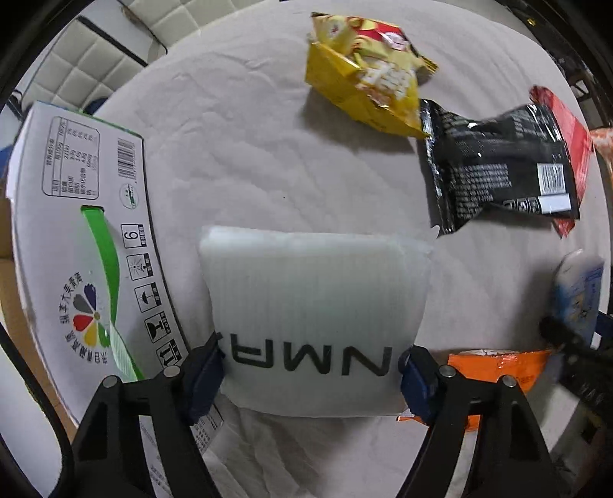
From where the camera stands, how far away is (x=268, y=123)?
0.363ft

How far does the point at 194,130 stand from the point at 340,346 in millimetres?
143

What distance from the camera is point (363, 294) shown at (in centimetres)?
8.5

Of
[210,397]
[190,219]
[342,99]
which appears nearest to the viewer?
[210,397]

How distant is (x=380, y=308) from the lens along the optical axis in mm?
84

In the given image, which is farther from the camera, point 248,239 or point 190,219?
point 190,219

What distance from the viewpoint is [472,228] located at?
102 mm

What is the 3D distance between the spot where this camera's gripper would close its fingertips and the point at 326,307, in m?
0.048

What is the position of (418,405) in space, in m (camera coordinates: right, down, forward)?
(0.040, 0.053, 0.067)

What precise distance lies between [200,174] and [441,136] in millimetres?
136

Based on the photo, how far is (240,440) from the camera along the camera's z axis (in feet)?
0.440

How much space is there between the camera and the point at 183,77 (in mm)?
114

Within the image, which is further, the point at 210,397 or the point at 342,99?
the point at 342,99

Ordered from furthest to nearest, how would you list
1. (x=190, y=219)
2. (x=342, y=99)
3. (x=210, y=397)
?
(x=190, y=219)
(x=342, y=99)
(x=210, y=397)

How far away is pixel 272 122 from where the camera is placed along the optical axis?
0.362ft

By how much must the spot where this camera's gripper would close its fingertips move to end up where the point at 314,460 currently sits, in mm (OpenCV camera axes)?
(6, 117, 1)

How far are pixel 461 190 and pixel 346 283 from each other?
0.082m

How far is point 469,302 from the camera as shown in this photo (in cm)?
10.6

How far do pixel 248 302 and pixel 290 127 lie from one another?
0.293 ft

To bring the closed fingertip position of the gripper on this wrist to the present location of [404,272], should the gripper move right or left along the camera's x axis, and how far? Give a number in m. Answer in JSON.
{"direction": "right", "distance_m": 0.036}

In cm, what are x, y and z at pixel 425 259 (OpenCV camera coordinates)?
(4.5, 0.0, 8.2)

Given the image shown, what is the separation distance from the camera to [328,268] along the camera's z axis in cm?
8.6

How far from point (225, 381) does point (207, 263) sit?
0.180 feet

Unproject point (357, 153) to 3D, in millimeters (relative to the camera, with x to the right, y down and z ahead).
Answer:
(25, -53, 105)

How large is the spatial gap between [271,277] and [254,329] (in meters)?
0.023

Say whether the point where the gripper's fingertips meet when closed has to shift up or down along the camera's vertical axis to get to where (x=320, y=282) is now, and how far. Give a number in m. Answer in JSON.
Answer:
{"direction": "up", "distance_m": 0.026}

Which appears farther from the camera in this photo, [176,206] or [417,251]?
[176,206]
